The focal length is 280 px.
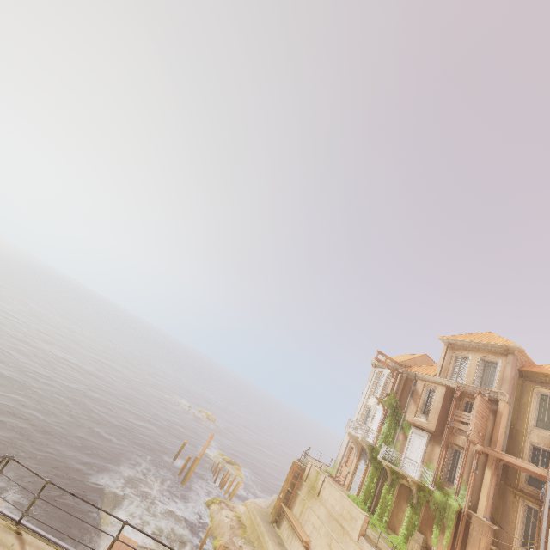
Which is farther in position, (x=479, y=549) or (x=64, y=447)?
(x=64, y=447)

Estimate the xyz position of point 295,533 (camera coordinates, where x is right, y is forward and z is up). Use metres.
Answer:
(1.58, 21.52, -20.20)

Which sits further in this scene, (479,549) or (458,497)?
(458,497)

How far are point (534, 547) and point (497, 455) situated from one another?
4885mm

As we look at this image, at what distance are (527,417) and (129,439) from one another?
132 ft

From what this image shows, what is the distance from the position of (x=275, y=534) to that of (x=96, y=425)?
23.7 metres

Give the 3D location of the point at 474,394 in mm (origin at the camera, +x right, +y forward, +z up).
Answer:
(15076, 20750, -9046)

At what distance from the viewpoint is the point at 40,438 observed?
24.5 m

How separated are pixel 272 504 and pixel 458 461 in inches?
770

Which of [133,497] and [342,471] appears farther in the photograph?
[342,471]

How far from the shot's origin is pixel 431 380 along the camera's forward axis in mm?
25469

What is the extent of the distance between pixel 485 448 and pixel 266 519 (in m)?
18.7

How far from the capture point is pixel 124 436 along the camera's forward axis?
112 ft

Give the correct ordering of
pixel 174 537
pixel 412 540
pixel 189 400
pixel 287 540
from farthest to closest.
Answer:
1. pixel 189 400
2. pixel 287 540
3. pixel 174 537
4. pixel 412 540

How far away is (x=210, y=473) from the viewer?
1403 inches

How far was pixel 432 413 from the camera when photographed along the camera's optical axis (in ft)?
76.6

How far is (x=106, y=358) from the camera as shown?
69000 millimetres

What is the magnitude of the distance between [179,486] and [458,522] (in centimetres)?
2488

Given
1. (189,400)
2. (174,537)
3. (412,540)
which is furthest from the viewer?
(189,400)

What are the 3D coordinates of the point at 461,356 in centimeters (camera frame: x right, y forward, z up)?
(1693, 2491, -736)

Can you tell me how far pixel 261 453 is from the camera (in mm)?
65375

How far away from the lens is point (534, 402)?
67.8ft

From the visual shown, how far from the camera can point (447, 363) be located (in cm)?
2539
